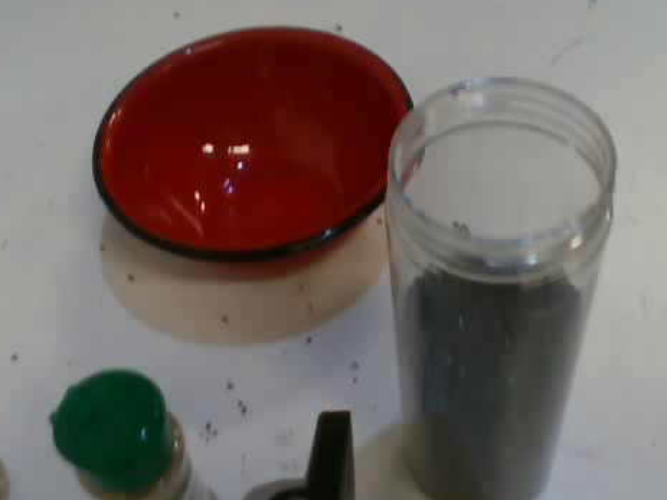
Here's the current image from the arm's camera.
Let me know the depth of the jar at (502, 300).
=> 232 mm.
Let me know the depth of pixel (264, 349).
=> 416 mm.
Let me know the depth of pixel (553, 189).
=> 248 mm.
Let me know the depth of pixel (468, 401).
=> 278 mm.
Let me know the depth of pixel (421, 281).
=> 238 mm.
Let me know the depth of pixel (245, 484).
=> 374 mm.
